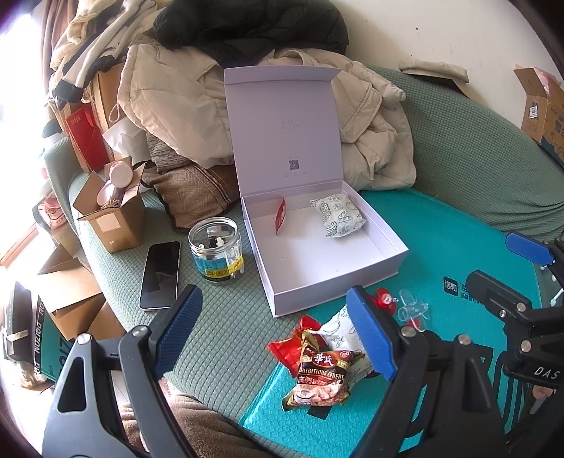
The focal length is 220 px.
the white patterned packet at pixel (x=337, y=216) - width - 7.1 centimetres
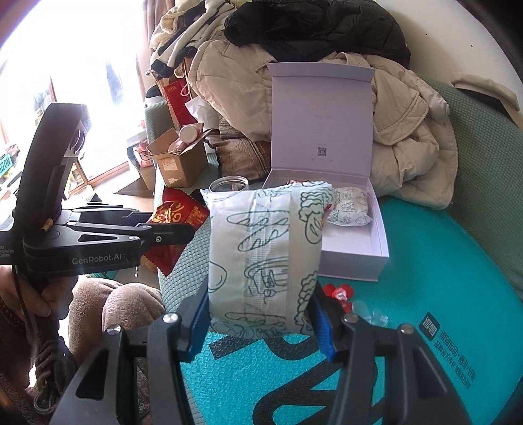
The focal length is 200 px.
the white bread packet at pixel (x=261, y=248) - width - 5.3 centimetres
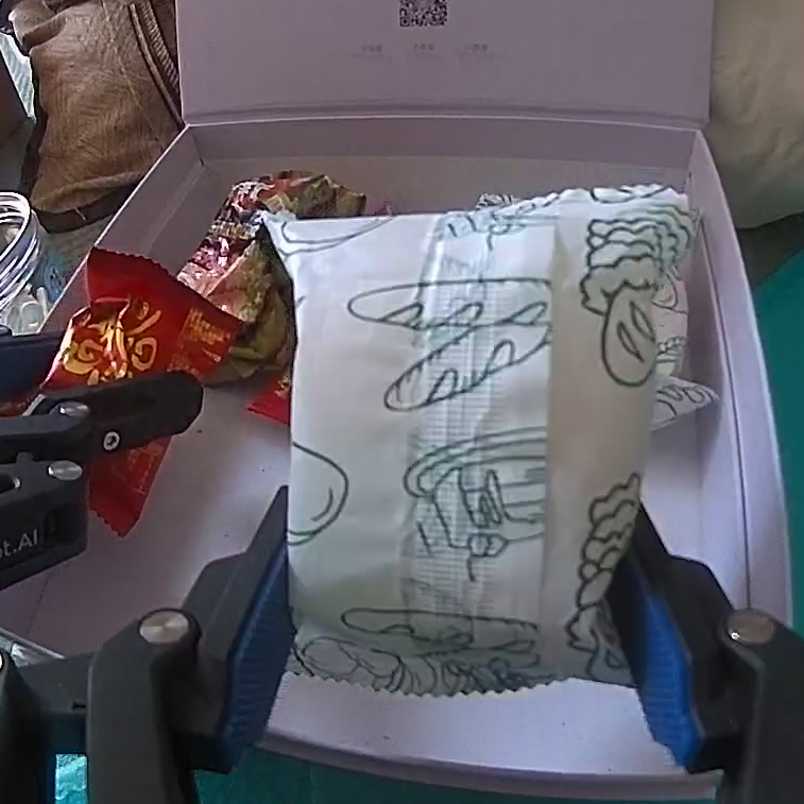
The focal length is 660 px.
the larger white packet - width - 5.3 centimetres
